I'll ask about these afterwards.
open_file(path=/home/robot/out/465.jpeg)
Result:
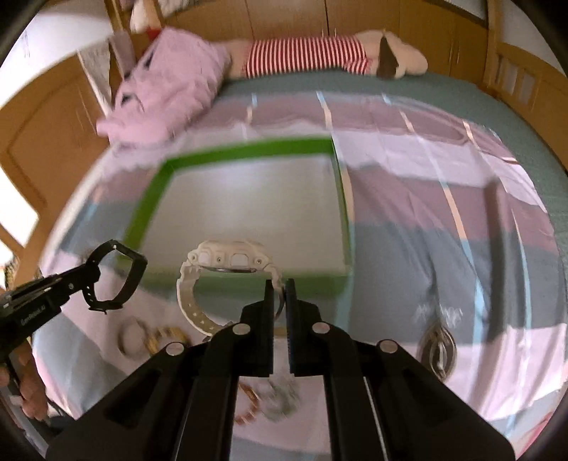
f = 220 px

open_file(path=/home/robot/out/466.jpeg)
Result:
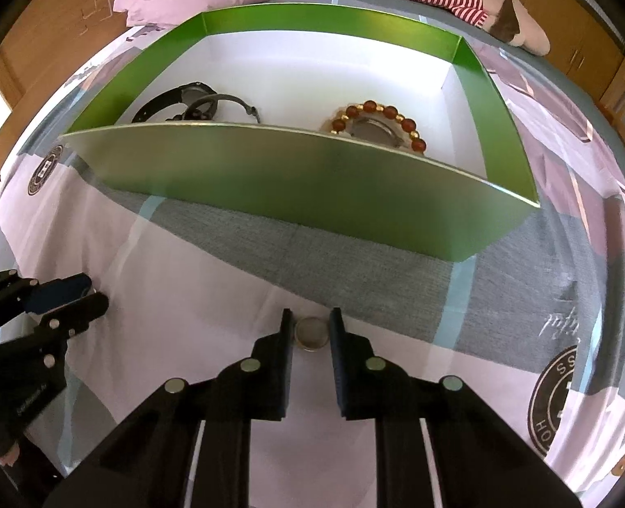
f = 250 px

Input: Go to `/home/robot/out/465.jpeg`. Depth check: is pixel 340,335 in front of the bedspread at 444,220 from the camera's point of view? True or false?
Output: True
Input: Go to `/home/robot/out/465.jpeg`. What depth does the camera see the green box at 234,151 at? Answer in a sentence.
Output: The range from the camera to the green box at 234,151 is 31.9cm.
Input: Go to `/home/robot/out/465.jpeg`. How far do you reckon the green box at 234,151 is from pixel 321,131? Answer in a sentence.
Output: In the real scene, the green box at 234,151 and pixel 321,131 are separated by 20.9cm, point to point.
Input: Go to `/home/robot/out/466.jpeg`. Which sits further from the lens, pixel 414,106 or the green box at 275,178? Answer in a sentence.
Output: Comparing how far the green box at 275,178 and pixel 414,106 are from the camera, the farther is pixel 414,106.
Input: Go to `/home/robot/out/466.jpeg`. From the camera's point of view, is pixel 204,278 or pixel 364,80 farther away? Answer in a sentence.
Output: Between pixel 364,80 and pixel 204,278, the object deeper in the scene is pixel 364,80.
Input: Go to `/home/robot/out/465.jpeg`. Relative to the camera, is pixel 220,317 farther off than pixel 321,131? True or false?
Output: False
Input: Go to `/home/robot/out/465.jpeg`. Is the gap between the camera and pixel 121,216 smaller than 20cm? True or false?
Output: False
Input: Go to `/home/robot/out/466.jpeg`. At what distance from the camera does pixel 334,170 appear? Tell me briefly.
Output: From the lens, pixel 334,170 is about 9.3cm away.
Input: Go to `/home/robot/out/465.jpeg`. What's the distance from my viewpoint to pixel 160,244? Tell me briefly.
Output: Pixel 160,244 appears at a camera distance of 30.6cm.
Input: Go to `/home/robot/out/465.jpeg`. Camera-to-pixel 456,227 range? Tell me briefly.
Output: The estimated depth of pixel 456,227 from the camera is 25.1cm.
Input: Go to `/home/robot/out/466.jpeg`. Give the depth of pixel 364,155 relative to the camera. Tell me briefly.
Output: The z-distance from the camera to pixel 364,155 is 8.1cm.
